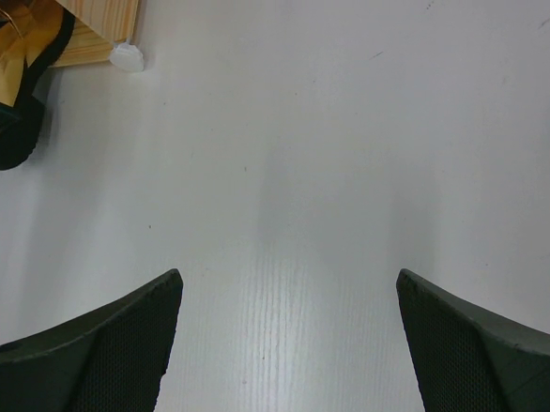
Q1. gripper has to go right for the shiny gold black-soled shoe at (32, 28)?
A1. no

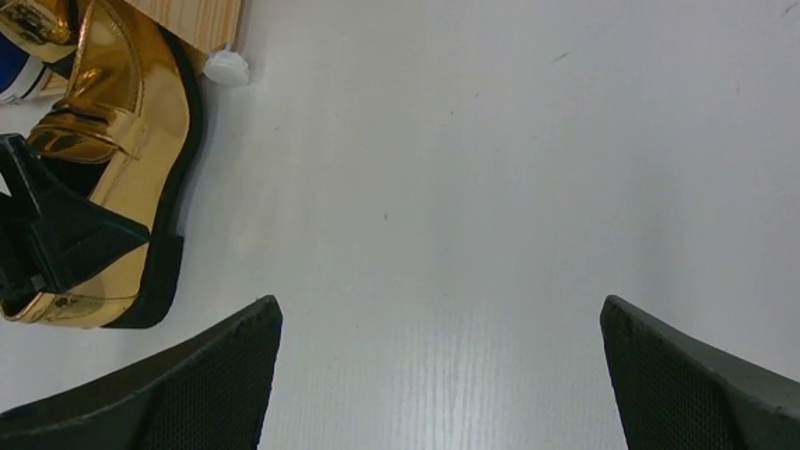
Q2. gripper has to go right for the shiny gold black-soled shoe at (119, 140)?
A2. no

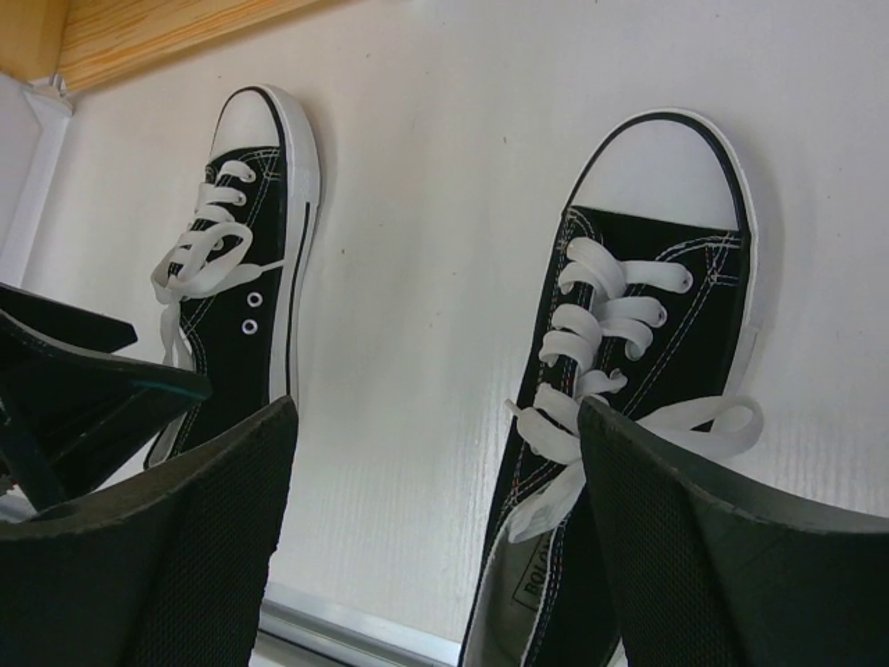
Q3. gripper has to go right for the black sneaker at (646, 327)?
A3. yes

